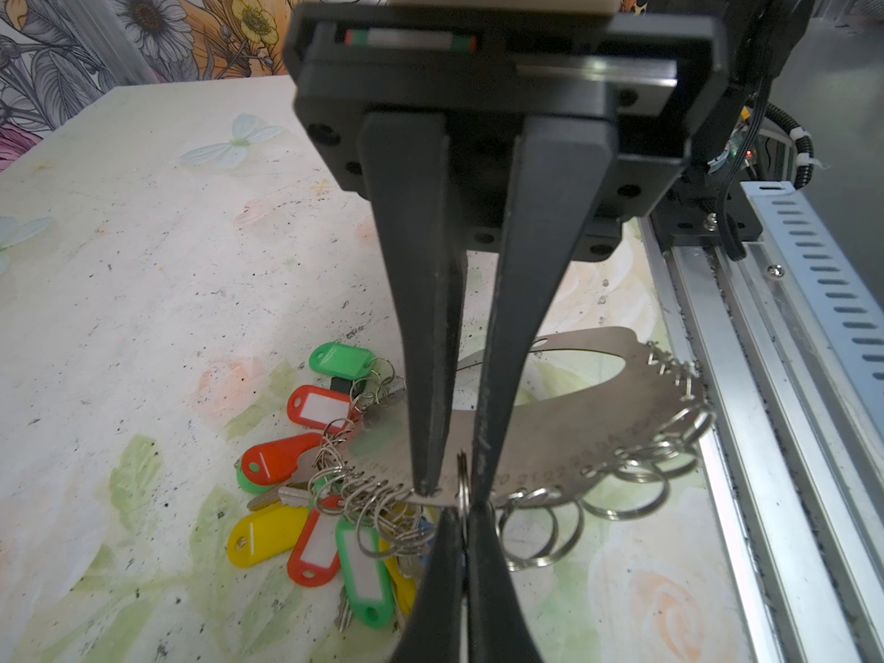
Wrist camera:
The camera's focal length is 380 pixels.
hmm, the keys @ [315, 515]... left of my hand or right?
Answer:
Confirmed: left.
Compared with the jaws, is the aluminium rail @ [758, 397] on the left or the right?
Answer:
I'm going with right.
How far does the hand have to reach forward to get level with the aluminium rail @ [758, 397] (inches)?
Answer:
About 4.2in, forward only.
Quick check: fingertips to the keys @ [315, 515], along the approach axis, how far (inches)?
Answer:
It's 2.4in.
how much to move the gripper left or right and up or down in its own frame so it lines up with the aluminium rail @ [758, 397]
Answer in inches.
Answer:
Go 6.6in right and 1.9in down.
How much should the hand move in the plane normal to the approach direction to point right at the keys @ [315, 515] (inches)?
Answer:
It's 2.8in left and 2.9in down in the gripper's frame.
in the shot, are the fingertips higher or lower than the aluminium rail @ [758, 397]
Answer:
The fingertips are lower in the shot.
